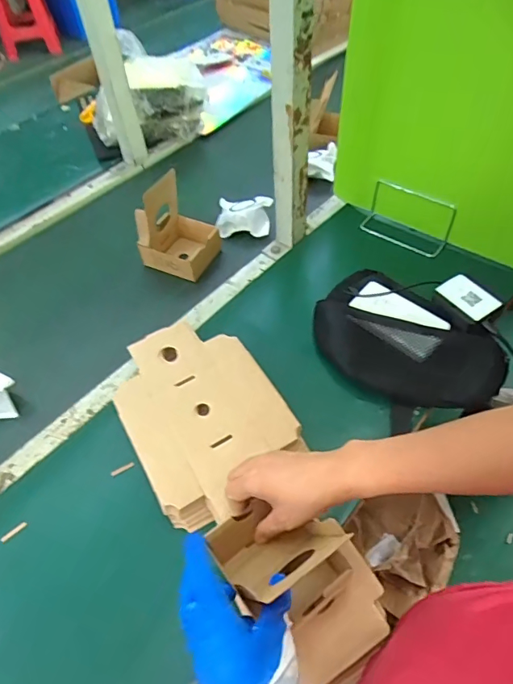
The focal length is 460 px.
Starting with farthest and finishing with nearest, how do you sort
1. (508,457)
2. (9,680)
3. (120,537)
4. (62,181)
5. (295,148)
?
(62,181), (295,148), (120,537), (9,680), (508,457)

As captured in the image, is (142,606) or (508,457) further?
(142,606)

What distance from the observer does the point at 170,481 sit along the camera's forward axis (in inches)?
21.68

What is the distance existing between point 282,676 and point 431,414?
37.5 centimetres

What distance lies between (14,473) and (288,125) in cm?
62.0

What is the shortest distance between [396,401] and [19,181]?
1.005m

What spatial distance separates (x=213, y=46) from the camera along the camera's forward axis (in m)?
1.648

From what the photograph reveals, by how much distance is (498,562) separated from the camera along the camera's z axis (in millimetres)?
1037

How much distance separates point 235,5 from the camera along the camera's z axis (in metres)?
1.692

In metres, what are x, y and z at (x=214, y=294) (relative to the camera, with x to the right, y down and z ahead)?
(-0.072, -0.080, 0.788)

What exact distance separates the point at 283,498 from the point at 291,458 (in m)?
0.039

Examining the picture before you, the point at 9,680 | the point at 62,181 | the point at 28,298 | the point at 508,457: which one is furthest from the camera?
the point at 62,181

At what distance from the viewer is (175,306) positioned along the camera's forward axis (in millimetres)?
1026

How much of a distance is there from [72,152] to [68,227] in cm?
32.2

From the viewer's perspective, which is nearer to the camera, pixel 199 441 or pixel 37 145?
pixel 199 441

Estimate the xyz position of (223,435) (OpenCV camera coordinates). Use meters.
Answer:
(-0.042, 0.118, 0.584)

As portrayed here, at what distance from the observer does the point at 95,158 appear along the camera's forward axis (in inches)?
44.75

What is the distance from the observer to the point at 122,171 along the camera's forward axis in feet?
3.587

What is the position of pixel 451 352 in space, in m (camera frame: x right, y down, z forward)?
(0.266, 0.014, 0.634)

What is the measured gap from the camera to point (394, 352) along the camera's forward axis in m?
0.667

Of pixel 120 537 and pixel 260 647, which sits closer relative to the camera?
pixel 260 647

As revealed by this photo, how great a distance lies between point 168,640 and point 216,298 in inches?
19.27

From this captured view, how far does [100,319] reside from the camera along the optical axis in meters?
1.004
